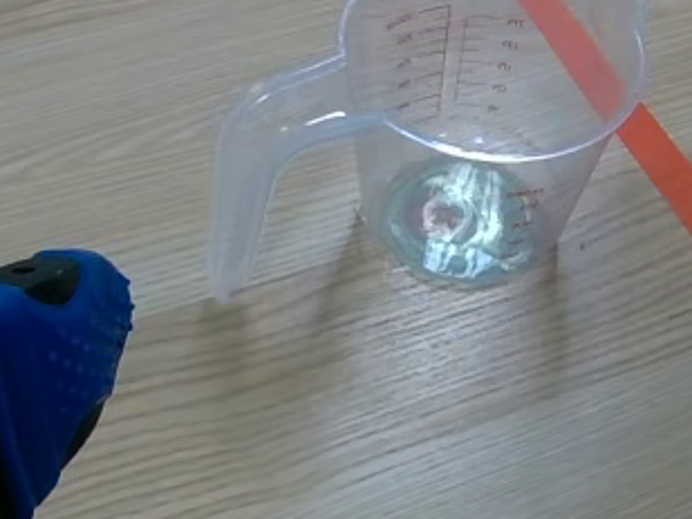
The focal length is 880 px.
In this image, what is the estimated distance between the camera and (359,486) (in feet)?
0.901

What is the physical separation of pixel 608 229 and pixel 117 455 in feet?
0.632

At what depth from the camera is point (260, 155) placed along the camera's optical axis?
0.883ft

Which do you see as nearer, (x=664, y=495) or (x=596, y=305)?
(x=664, y=495)

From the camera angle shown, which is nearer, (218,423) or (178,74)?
(218,423)

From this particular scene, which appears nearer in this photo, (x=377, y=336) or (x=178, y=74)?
(x=377, y=336)

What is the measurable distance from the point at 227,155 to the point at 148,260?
6.9 centimetres

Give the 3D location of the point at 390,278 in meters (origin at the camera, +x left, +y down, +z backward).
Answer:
(-0.016, 0.007, -0.318)

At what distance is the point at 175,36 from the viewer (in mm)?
391

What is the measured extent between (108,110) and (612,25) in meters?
0.204

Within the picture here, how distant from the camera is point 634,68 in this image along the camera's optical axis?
0.848 ft

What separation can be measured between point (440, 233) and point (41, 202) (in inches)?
6.11

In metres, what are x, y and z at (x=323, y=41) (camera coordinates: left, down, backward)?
(0.010, -0.097, -0.390)

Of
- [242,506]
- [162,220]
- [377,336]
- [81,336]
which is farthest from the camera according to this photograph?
[162,220]

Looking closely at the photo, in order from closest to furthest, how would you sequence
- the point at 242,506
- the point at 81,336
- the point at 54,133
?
the point at 81,336 → the point at 242,506 → the point at 54,133

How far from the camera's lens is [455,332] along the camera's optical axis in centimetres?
30.5

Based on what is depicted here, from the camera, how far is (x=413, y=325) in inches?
12.07

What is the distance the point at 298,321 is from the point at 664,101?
0.187 meters

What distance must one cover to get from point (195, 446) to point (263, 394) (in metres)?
0.027

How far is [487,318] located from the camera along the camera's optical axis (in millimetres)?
308

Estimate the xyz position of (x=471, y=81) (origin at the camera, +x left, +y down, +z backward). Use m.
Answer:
(-0.047, -0.067, -0.327)

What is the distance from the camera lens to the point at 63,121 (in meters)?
0.362

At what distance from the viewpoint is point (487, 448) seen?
281mm
